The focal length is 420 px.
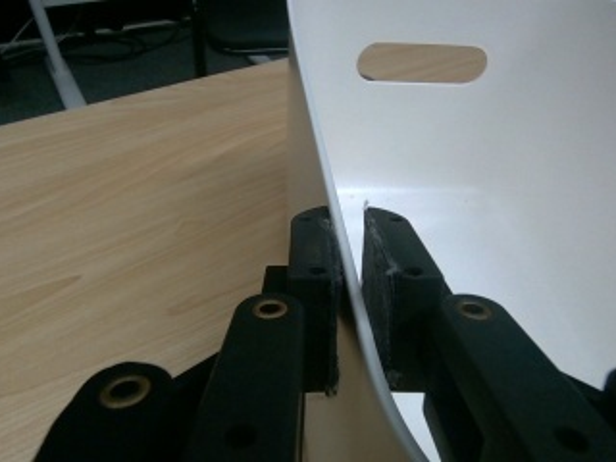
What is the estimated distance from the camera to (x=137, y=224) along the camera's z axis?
0.941 feet

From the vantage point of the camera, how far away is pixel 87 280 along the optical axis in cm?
25.1

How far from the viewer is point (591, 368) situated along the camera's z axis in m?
0.222

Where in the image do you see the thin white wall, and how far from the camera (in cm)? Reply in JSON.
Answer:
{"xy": [439, 183], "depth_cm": 31.1}

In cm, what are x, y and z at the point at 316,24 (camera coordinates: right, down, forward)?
(0.5, -12.1, 24.4)

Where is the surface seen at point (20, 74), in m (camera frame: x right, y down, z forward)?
(-1.108, -0.604, 1.597)

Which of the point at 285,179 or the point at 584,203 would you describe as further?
the point at 285,179

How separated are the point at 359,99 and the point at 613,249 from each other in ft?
0.568

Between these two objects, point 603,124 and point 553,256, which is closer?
point 603,124

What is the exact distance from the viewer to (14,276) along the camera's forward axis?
0.250 m

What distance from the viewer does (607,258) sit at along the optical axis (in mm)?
233

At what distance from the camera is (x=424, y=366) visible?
0.255 feet

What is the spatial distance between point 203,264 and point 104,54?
1.846 meters

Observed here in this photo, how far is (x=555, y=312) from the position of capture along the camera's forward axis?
0.247 m

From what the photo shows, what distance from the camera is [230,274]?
0.858ft

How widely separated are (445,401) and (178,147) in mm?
326

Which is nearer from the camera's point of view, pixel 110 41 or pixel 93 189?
pixel 93 189

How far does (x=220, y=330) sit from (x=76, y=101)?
1.521 meters
